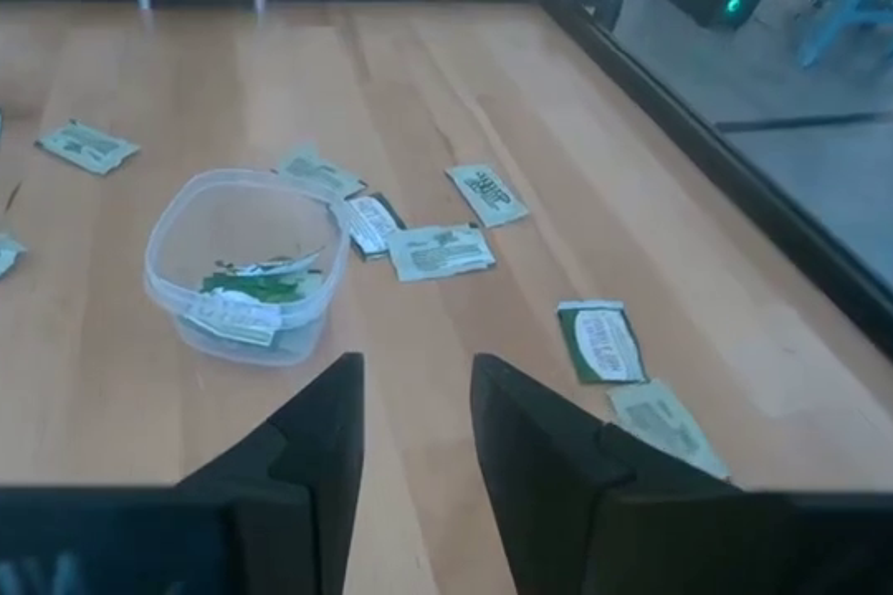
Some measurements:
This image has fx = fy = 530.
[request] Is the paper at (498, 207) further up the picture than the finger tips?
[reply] yes
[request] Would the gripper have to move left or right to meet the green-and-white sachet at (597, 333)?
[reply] right
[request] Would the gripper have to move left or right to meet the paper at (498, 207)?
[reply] right
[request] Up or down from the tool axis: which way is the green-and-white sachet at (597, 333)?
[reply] down
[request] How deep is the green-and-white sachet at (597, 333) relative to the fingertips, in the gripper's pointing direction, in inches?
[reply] 6.6 in
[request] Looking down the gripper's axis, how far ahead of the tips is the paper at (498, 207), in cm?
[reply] 25.5 cm
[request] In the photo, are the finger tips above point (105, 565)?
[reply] yes
